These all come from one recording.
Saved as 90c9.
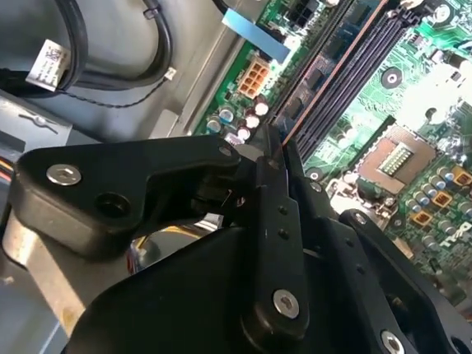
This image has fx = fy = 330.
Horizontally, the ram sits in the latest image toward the right.
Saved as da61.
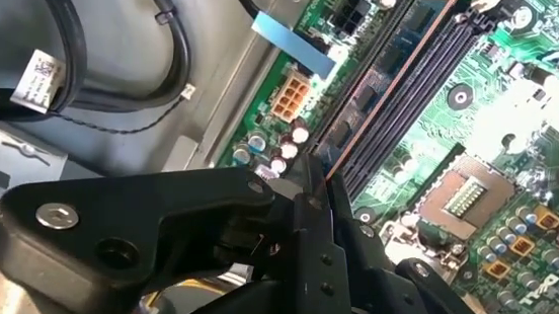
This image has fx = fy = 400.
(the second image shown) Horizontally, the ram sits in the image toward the right.
